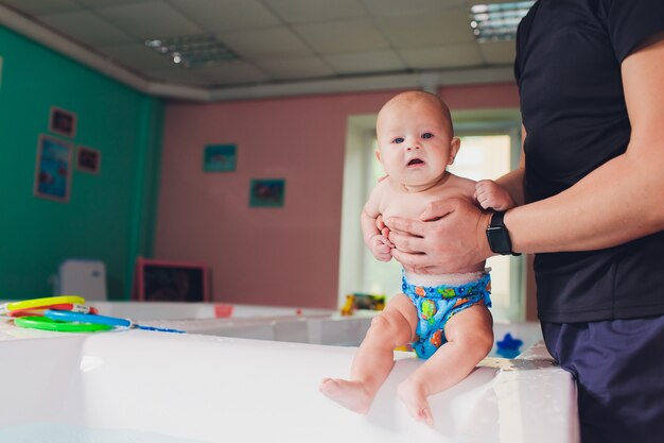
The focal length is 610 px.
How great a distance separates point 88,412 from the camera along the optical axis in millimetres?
1124

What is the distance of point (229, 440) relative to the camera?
3.09ft

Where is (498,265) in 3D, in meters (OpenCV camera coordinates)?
(1.24, 0.32, 4.54)

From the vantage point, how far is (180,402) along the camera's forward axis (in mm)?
998

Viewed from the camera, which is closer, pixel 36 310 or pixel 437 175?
pixel 437 175

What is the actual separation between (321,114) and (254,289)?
145cm

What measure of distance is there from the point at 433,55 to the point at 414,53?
0.13 m

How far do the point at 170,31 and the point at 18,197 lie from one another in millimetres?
1411

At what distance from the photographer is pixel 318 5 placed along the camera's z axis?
3369 millimetres

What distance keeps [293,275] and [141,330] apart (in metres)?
3.40

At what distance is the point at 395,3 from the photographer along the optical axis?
10.8ft

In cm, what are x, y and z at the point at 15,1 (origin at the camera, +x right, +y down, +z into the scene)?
(-182, -126, 351)

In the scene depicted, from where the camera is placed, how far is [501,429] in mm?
753

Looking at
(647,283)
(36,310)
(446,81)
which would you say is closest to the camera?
(647,283)

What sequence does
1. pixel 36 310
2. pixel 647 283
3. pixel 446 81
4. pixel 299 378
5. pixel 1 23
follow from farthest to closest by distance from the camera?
pixel 446 81 > pixel 1 23 > pixel 36 310 > pixel 299 378 > pixel 647 283

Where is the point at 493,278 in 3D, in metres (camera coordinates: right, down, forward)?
(1.22, 0.43, 4.62)

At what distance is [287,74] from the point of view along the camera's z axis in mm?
4527

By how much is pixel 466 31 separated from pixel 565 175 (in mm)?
2976

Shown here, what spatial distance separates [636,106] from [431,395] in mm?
438

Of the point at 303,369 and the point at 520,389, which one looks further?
the point at 303,369

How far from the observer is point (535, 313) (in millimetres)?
4070

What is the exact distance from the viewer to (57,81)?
4098mm
